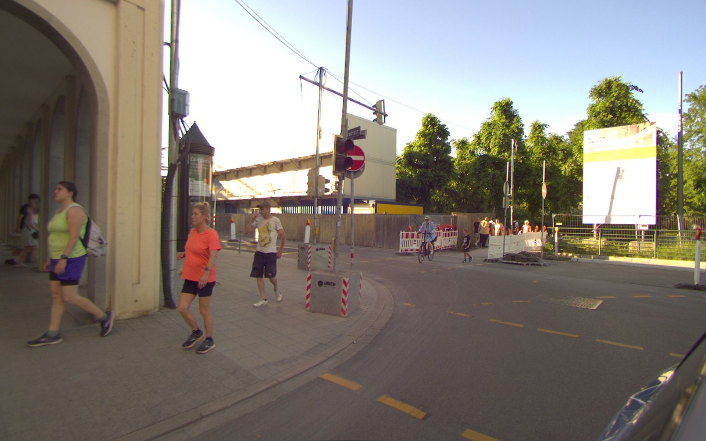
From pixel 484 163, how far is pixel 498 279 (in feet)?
61.5

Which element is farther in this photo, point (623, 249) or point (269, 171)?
point (269, 171)

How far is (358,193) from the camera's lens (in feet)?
86.5

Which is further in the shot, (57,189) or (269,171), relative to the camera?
(269,171)

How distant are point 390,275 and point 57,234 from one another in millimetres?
7555

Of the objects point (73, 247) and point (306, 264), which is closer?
point (73, 247)

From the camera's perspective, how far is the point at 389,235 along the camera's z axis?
21.3 m

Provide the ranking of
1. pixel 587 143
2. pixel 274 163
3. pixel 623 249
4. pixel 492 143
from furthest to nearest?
pixel 274 163 → pixel 492 143 → pixel 587 143 → pixel 623 249

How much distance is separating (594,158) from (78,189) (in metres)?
22.3

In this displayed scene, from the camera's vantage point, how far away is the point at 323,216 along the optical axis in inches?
992

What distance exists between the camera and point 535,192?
1277 inches

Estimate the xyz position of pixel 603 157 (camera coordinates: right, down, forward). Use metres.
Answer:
(13.35, -2.98, 19.10)

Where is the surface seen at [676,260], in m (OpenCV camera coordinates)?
(13.72, 1.75, 15.25)

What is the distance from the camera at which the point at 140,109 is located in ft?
16.6

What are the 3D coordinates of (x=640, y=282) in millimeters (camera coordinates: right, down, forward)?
(7783, 1704, 9724)

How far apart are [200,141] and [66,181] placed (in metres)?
12.1

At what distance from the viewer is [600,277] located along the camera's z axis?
34.6 feet

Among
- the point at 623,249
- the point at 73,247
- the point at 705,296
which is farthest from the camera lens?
the point at 623,249

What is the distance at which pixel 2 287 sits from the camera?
6464 millimetres

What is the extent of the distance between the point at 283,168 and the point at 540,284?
24.3 meters

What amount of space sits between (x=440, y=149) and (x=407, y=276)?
23.7m

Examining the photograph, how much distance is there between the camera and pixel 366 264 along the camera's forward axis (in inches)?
488

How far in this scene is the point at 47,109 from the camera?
8.62 meters
